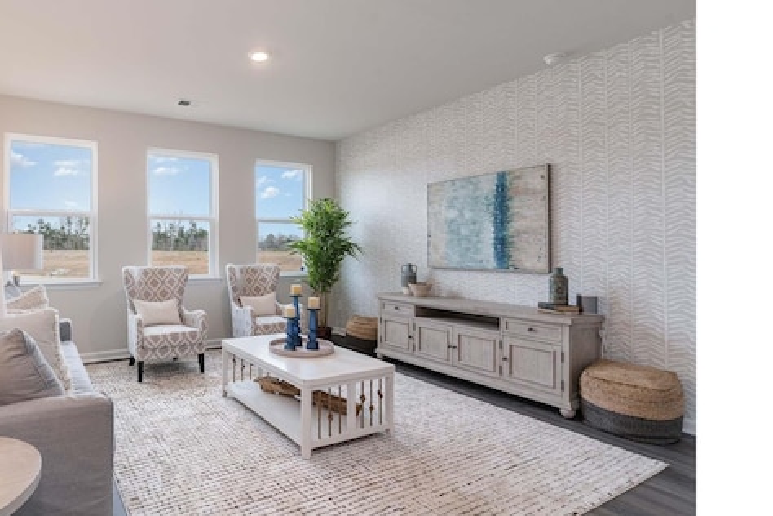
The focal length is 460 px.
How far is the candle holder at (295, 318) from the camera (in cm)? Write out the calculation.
Endpoints: (293, 293), (295, 346)
Real size ≈ 35.1 cm
Apparent size = √((295 - 293)² + (346 - 293)²) = 53 px
Distance = focal length × real size / apparent size = 460 × 35.1 / 53 = 304.6 cm
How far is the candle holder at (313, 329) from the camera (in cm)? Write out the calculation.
Endpoints: (312, 308), (312, 351)
Real size ≈ 27.6 cm
Apparent size = 351 - 308 = 43 px
Distance = focal length × real size / apparent size = 460 × 27.6 / 43 = 295.3 cm
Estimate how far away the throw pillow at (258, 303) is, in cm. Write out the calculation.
Endpoints: (241, 305), (276, 302)
Real size ≈ 38.2 cm
Apparent size = √((276 - 241)² + (305 - 302)²) = 35 px
Distance = focal length × real size / apparent size = 460 × 38.2 / 35 = 502.1 cm
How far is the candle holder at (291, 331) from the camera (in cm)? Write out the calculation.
Endpoints: (294, 316), (291, 351)
Real size ≈ 22.5 cm
Apparent size = √((294 - 291)² + (351 - 316)²) = 35 px
Distance = focal length × real size / apparent size = 460 × 22.5 / 35 = 295.7 cm
